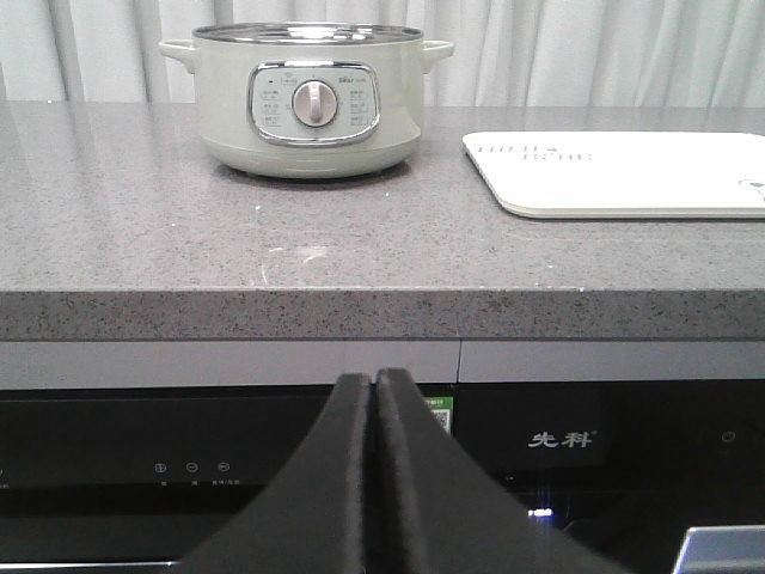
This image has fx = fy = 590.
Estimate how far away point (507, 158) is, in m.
0.673
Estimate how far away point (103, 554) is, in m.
0.480
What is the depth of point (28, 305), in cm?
39.8
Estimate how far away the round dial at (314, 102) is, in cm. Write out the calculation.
True size ≈ 3.9 cm
Opposite edges: (314, 80), (314, 126)
Size in the image = 126 - 80 = 46 px
Depth = focal length * true size / size in the image = 590 * 3.9 / 46 = 50.0 cm
